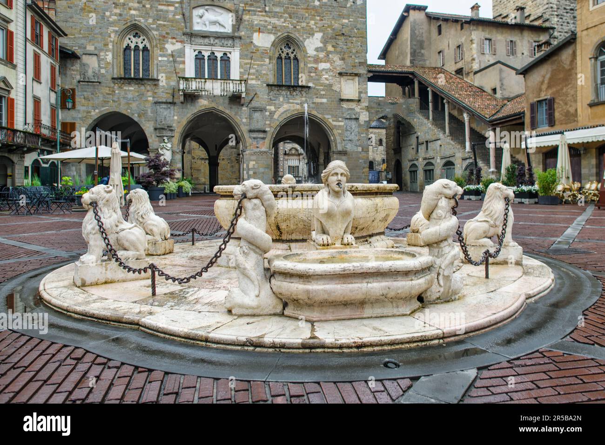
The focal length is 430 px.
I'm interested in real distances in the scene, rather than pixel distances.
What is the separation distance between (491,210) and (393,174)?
117ft

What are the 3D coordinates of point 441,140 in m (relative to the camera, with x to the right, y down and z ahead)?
(10.19, -5.97, 31.33)

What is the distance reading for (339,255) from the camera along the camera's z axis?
426 cm

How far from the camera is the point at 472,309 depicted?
367 centimetres

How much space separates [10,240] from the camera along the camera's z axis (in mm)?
8945

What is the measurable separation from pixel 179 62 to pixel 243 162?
281 inches

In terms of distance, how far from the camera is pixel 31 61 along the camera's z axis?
23484mm

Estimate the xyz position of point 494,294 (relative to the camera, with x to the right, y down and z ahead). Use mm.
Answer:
(1865, 701, 4152)

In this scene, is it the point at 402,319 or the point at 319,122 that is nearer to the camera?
the point at 402,319

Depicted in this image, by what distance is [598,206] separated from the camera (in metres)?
16.4

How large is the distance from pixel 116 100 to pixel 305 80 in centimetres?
1170

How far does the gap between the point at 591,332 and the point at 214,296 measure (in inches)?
128

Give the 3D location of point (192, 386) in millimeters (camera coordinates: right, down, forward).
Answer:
(-636, 949, 2486)

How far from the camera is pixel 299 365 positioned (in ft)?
9.00

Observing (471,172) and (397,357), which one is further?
(471,172)

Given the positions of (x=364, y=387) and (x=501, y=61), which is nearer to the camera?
(x=364, y=387)

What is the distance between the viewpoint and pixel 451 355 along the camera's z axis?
9.40 feet

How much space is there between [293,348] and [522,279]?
3.13 m

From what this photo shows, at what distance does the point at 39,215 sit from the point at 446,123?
85.4 ft

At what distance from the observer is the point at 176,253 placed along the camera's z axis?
279 inches

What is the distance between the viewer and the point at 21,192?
16.9m
